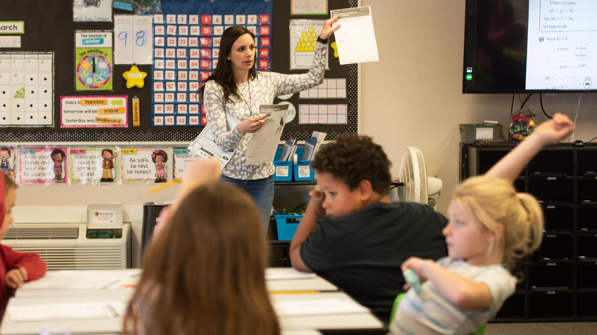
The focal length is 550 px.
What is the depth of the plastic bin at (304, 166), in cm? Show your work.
Endpoints: (302, 148), (304, 181)
Actual span ≈ 20.8 cm
Span in pixels = √((304 - 302)² + (181 - 148)²) = 33 px
Depth = focal length · actual span / span in pixels = 550 · 20.8 / 33 = 346.7 cm
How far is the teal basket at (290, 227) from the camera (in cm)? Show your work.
Endpoints: (275, 216), (303, 216)
Actual span ≈ 16.9 cm
Span in pixels = 303 - 275 = 28 px
Depth = focal length · actual span / span in pixels = 550 · 16.9 / 28 = 332.0 cm
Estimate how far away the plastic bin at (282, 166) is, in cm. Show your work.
Endpoints: (282, 147), (282, 181)
Actual span ≈ 21.2 cm
Span in pixels = 181 - 147 = 34 px
Depth = focal length · actual span / span in pixels = 550 · 21.2 / 34 = 342.9 cm
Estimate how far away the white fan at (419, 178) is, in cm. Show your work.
Endpoints: (417, 148), (417, 202)
Actual span ≈ 31.4 cm
Span in pixels = 202 - 148 = 54 px
Depth = focal length · actual span / span in pixels = 550 · 31.4 / 54 = 319.8 cm
